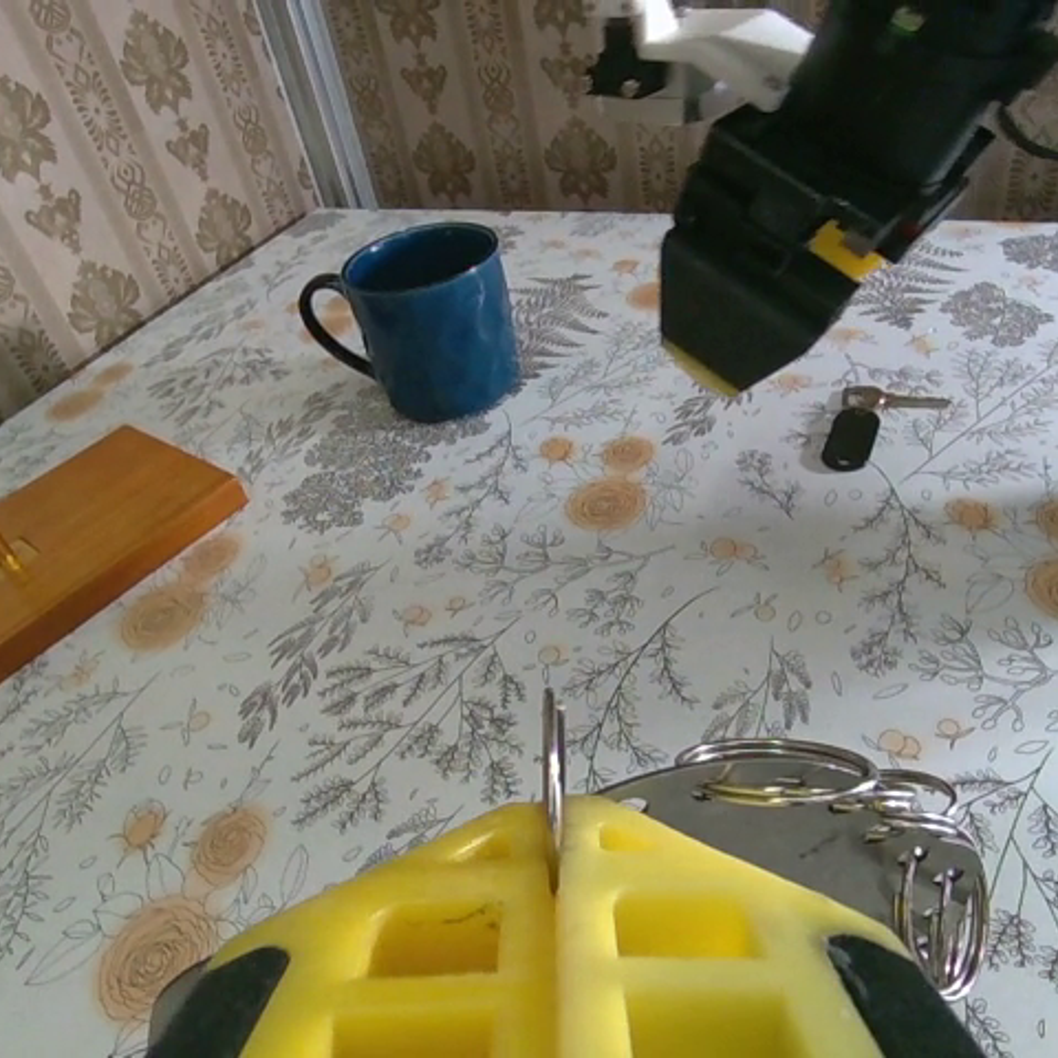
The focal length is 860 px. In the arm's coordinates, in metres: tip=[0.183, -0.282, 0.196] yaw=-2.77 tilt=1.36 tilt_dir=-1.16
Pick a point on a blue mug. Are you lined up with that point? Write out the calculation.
Blue mug: at (428, 292)
Spot straight below the gripper: below the picture
Offset right in the picture ≈ -0.076 m
Offset up in the picture ≈ 0.368 m
Picture right, in the arm's axes = (cos(yaw), sin(yaw)) = (cos(-2.77), sin(-2.77)) = (-0.932, -0.363)
Picture up, in the arm's axes = (-sin(yaw), cos(yaw)) = (0.363, -0.932)
Move = offset right × picture right + offset up × picture up = -0.076 × (-0.932, -0.363) + 0.368 × (0.363, -0.932) = (0.204, -0.315) m
New position = tip + move = (0.183, -0.282) + (0.204, -0.315) = (0.387, -0.597) m
Length of the move = √(0.204² + (-0.315)²) = 0.375 m
Lined up (within 0.02 m)? 0.375 ≥ 0.02, so no
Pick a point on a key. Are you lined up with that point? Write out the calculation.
Key: at (873, 397)
Spot straight below the gripper: below the picture
Offset right in the picture ≈ 0.143 m
Offset up in the picture ≈ 0.342 m
Picture right, in the arm's axes = (cos(yaw), sin(yaw)) = (cos(-2.77), sin(-2.77)) = (-0.932, -0.363)
Picture up, in the arm's axes = (-sin(yaw), cos(yaw)) = (0.363, -0.932)
Move = offset right × picture right + offset up × picture up = 0.143 × (-0.932, -0.363) + 0.342 × (0.363, -0.932) = (-0.009, -0.371) m
New position = tip + move = (0.183, -0.282) + (-0.009, -0.371) = (0.174, -0.653) m
Length of the move = √((-0.009)² + (-0.371)²) = 0.371 m
Lined up (within 0.02 m)? 0.371 ≥ 0.02, so no
